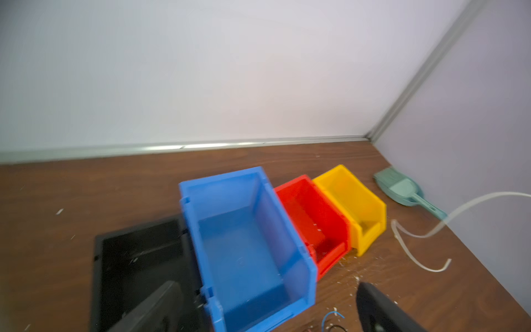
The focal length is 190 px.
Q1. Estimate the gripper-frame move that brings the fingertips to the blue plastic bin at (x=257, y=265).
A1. Left 1.7cm / down 21.6cm / forward 19.4cm

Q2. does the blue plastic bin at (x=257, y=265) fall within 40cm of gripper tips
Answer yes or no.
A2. Yes

